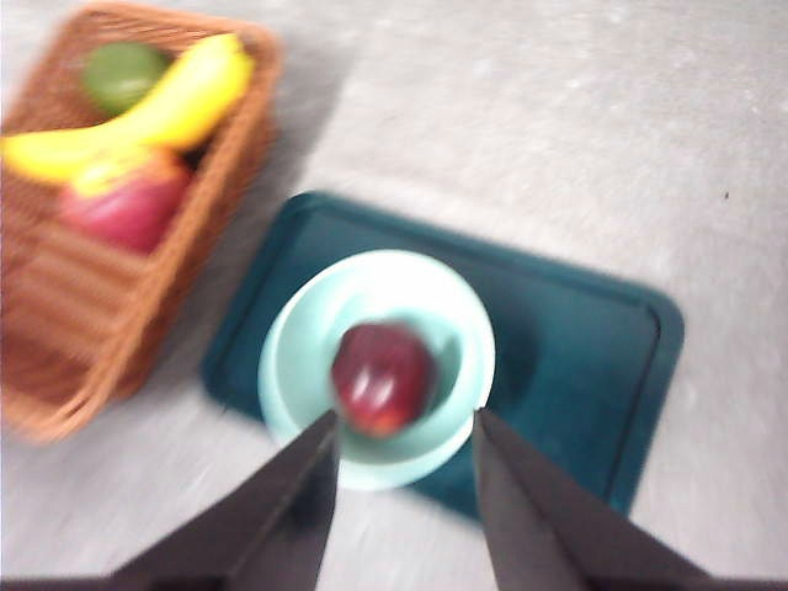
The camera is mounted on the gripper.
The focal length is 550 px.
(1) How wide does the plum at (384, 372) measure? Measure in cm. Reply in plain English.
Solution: The breadth of the plum at (384, 372) is about 5.4 centimetres.
